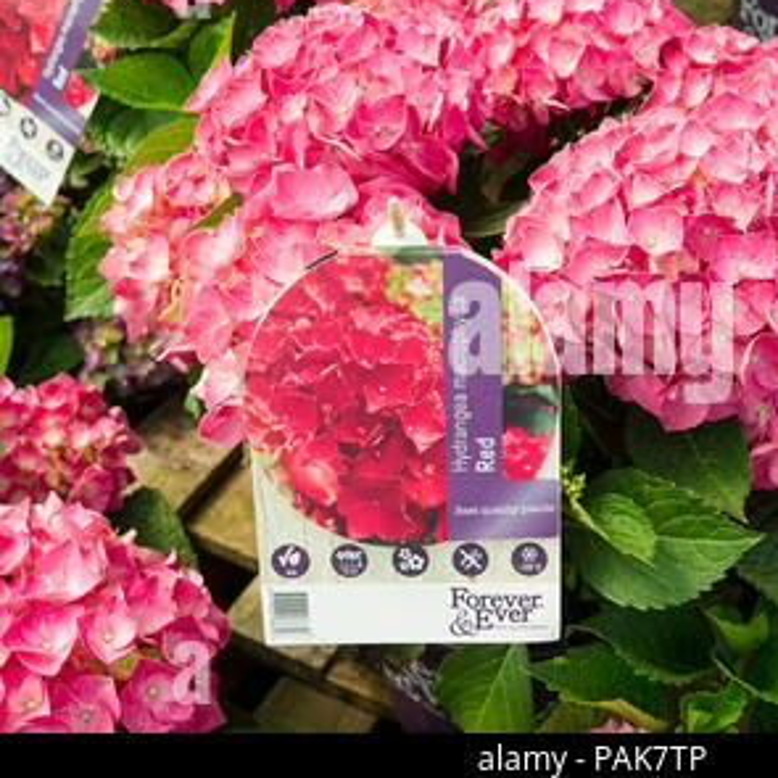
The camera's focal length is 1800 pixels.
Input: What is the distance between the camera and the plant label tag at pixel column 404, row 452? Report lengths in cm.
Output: 56.8 centimetres
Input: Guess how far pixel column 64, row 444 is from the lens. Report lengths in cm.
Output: 74.2 centimetres
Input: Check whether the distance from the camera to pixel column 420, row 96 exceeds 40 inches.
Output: No
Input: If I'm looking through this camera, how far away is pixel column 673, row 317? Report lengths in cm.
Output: 59.7 centimetres
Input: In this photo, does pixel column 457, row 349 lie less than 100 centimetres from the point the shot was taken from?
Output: Yes
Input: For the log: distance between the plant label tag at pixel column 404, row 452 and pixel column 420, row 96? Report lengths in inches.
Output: 5.7 inches
